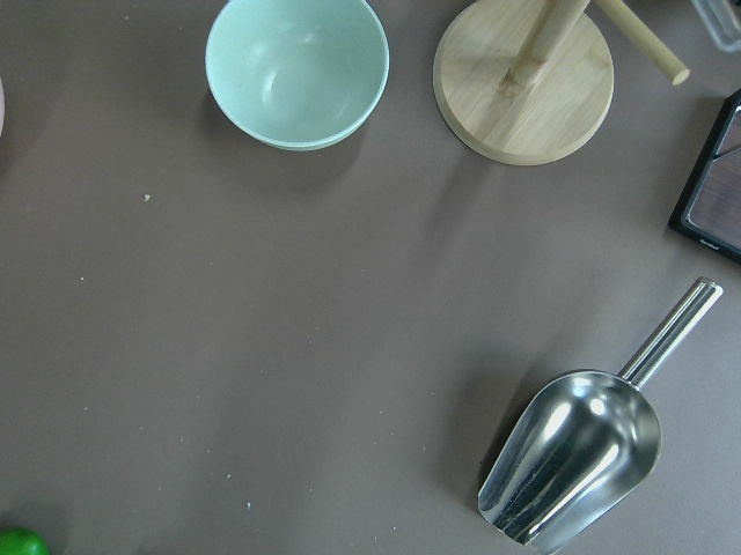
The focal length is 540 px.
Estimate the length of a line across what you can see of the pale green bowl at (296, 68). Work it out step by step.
Real size ≈ 13.2 cm
Opposite edges: (206, 75), (387, 75)
Size in pixels = 387 - 206 = 181 px
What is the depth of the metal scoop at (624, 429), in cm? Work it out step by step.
Real size ≈ 8.4 cm
Opposite edges: (576, 371), (653, 463)
Size in pixels = √((653 - 576)² + (463 - 371)²) = 120 px
Depth = focal length × real size / size in pixels = 540 × 8.4 / 120 = 37.8 cm
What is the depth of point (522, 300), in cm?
43.4
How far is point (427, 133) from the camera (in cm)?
44.8
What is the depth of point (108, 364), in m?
0.422
